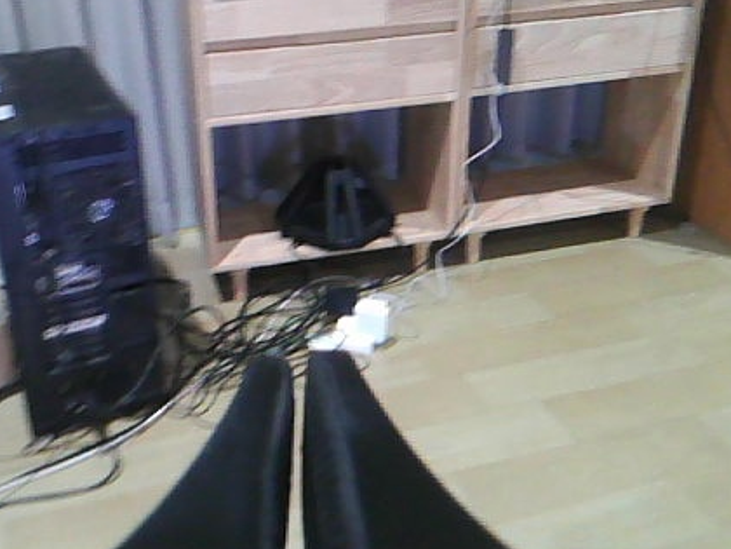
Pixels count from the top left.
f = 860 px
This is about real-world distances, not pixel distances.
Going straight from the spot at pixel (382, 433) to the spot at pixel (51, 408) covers 156 cm.
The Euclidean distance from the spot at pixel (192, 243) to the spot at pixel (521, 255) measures 84 cm.
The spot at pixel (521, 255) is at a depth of 221 cm.
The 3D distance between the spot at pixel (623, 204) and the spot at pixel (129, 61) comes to 127 cm.
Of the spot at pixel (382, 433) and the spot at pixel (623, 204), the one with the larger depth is the spot at pixel (623, 204).
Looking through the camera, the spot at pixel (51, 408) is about 154 cm away.
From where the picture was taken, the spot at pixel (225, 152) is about 215 cm away.
